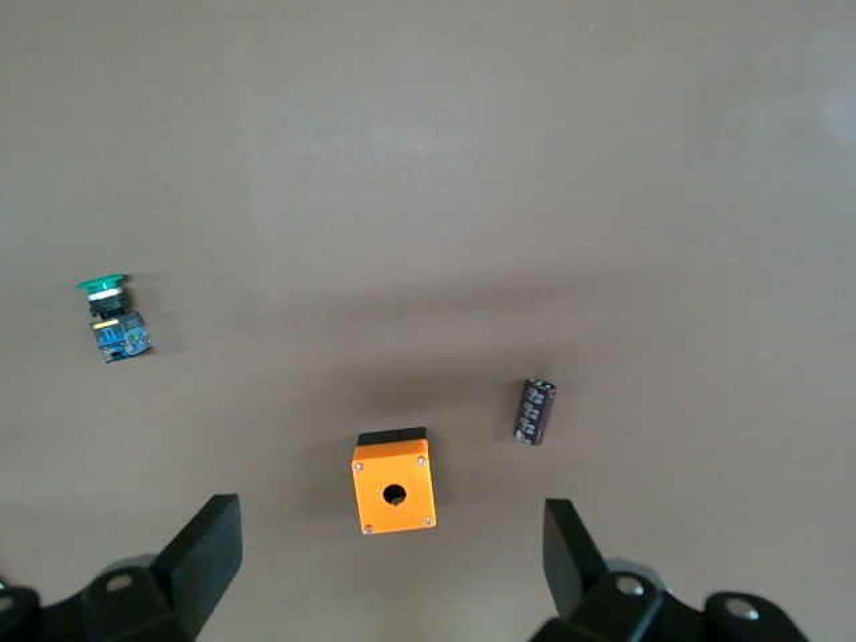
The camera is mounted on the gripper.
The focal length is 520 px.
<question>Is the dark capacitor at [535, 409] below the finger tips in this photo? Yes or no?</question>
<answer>no</answer>
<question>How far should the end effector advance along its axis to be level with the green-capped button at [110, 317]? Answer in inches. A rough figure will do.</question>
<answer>about 13 inches</answer>
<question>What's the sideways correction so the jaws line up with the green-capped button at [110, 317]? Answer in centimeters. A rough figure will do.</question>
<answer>29 centimeters to the left</answer>
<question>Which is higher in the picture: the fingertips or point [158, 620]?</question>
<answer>the fingertips</answer>
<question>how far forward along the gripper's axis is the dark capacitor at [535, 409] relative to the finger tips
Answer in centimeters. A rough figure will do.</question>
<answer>about 35 centimeters</answer>
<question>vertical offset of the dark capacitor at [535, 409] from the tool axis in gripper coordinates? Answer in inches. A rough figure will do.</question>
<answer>3 inches down</answer>
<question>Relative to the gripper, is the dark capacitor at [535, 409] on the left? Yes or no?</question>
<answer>no</answer>
